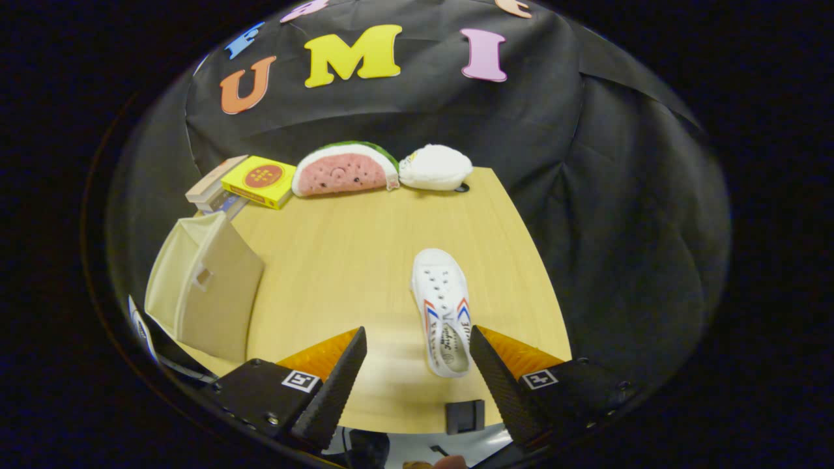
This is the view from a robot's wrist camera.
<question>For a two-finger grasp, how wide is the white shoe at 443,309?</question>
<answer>roughly 6.1cm</answer>
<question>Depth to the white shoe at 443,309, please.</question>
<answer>roughly 25.3cm</answer>
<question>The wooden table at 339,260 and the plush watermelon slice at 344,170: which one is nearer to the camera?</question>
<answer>the wooden table</answer>
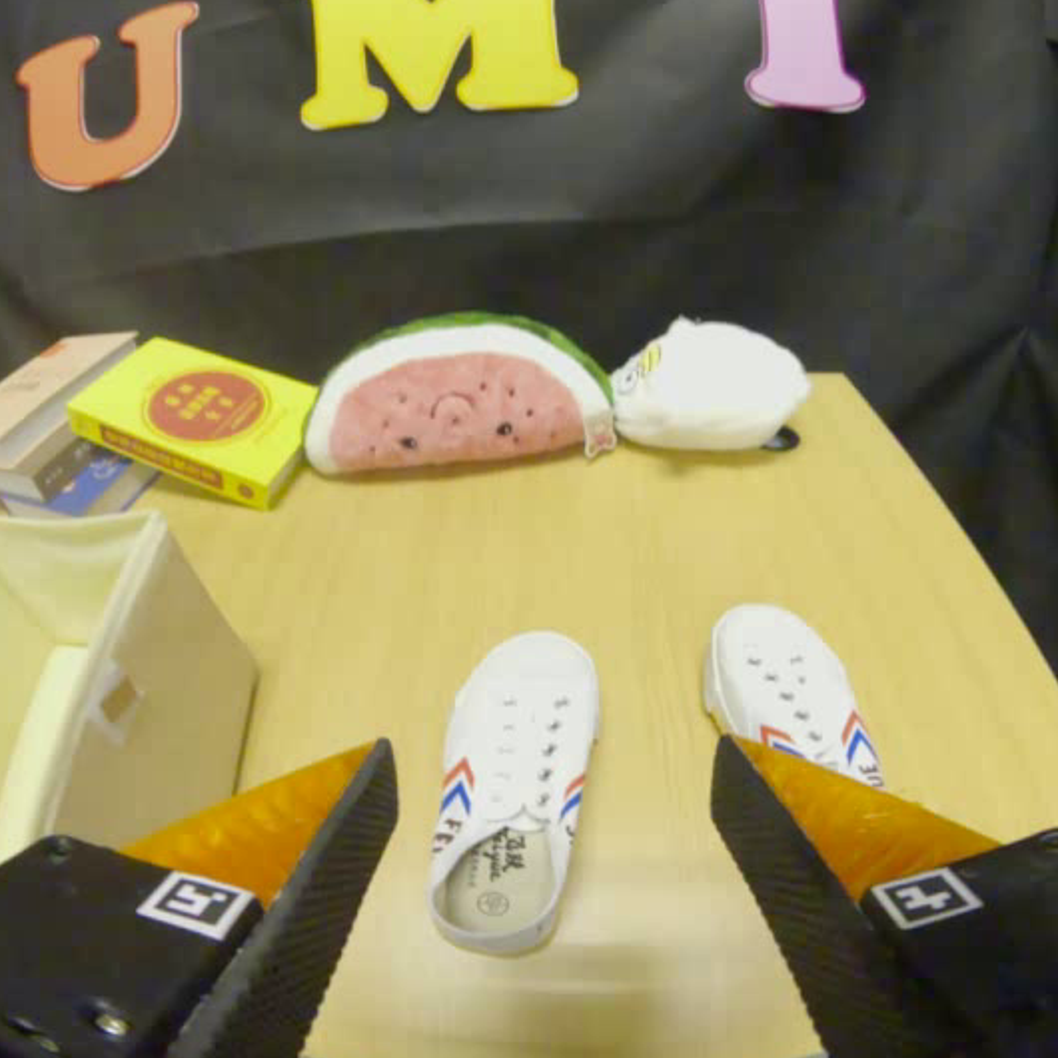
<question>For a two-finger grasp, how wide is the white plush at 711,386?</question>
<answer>roughly 20.0cm</answer>
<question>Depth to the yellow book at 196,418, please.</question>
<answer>roughly 59.1cm</answer>
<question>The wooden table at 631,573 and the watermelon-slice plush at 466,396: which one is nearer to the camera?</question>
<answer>the wooden table</answer>
